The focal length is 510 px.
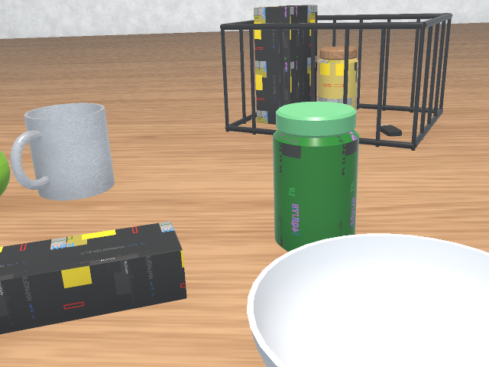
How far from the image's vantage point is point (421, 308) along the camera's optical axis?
11.90 inches

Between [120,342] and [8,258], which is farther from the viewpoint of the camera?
[8,258]

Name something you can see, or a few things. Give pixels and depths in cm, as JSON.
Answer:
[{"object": "jar", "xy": [314, 173], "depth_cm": 37.0}, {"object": "box", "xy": [292, 59], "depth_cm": 77.1}]

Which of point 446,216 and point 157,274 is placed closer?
point 157,274

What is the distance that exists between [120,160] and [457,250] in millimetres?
471

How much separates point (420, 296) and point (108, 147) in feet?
1.229

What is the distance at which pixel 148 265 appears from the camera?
1.106 feet

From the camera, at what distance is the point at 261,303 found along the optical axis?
0.265 metres

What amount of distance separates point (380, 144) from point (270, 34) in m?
0.242

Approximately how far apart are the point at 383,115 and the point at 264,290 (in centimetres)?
63.7

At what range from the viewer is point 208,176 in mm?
594

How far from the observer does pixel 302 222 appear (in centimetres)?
38.6

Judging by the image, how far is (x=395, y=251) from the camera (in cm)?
31.2

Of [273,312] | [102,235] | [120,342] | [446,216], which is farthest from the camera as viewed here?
[446,216]

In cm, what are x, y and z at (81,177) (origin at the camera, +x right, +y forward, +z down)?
(-17.0, 53.4, -0.6)

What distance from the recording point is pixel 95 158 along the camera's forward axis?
0.540 metres

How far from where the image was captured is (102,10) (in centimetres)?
302.4

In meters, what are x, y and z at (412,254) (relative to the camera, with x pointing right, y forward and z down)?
(0.102, 0.310, 0.043)
